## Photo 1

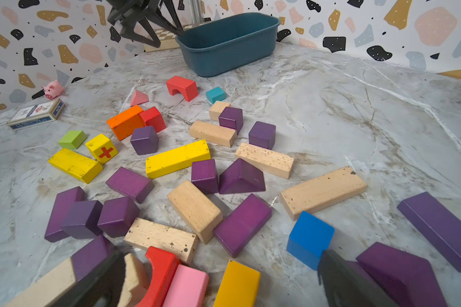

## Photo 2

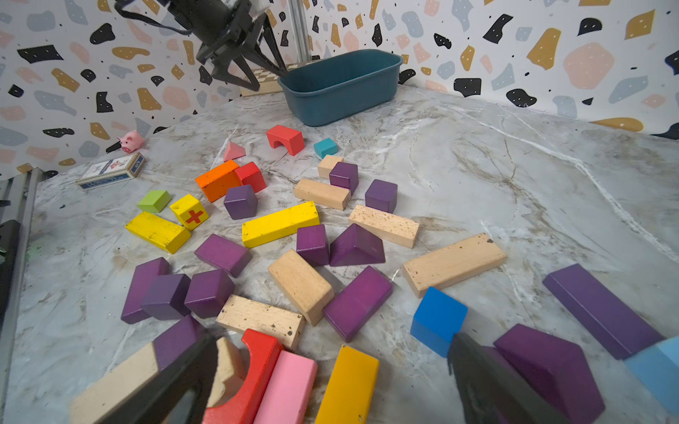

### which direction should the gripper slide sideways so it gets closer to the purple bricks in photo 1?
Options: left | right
left

